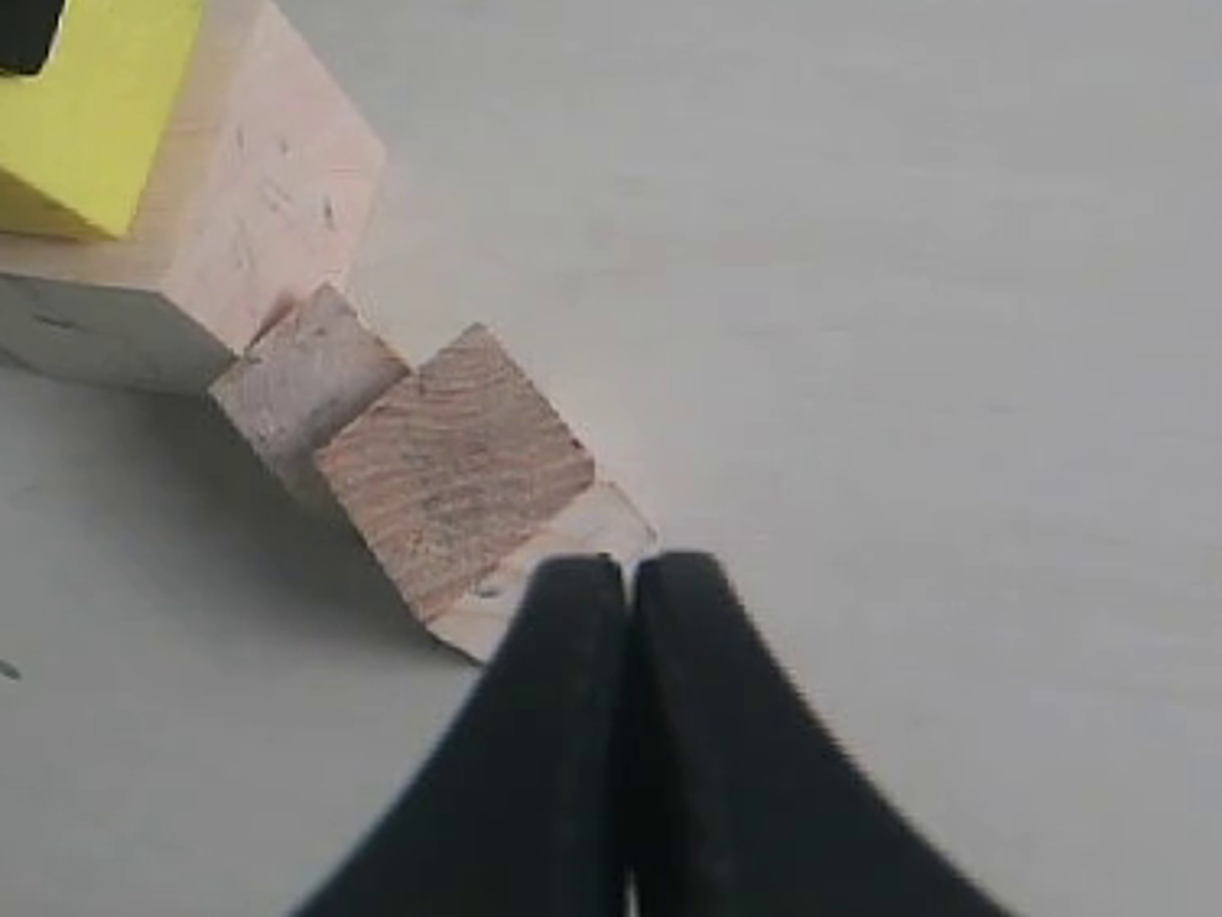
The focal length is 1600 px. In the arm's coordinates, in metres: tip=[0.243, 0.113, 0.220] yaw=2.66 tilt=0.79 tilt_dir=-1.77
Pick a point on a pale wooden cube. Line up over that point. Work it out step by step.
Pale wooden cube: pixel (258, 209)
Where the gripper would land: (904, 830)
Offset right in the picture: about -0.141 m
Offset up in the picture: about 0.136 m
Picture right, in the arm's axes = (cos(yaw), sin(yaw)) = (cos(2.66), sin(2.66)) = (-0.886, 0.463)
Picture up, in the arm's axes = (-sin(yaw), cos(yaw)) = (-0.463, -0.886)
Move = offset right * picture right + offset up * picture up = -0.141 * (-0.886, 0.463) + 0.136 * (-0.463, -0.886) = (0.062, -0.186) m
Target = tip + move = (0.243, 0.113) + (0.062, -0.186) = (0.305, -0.073) m
Length of the move = sqrt(0.062^2 + (-0.186)^2) = 0.196 m
Lined up before moving (within 0.02 m)? 0.196 >= 0.02, so no
